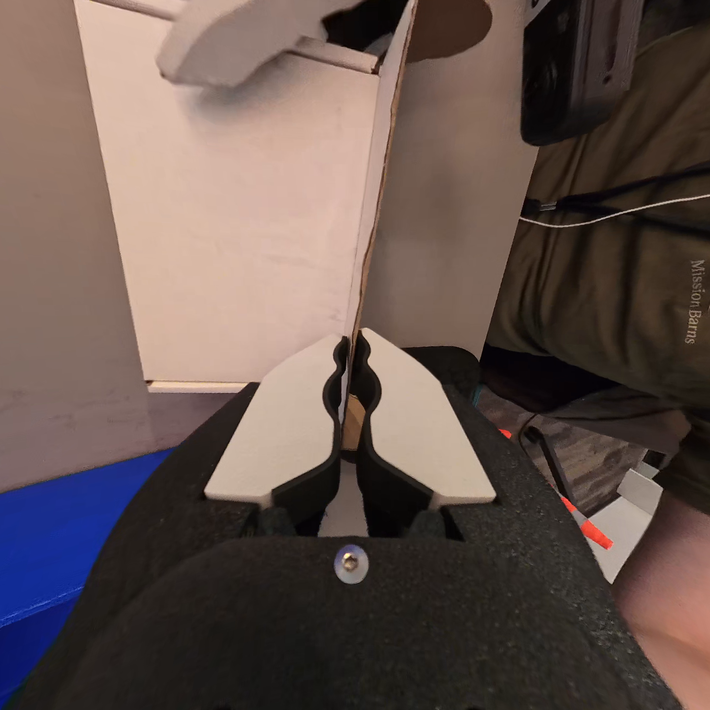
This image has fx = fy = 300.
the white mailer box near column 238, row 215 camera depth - 0.13 m
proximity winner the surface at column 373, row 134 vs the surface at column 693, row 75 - the surface at column 373, row 134
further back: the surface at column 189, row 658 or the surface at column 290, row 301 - the surface at column 290, row 301
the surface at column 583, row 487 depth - 3.00 m
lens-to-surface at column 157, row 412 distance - 0.21 m
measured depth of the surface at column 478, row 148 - 0.25 m
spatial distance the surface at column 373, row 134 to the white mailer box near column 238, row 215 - 0.07 m
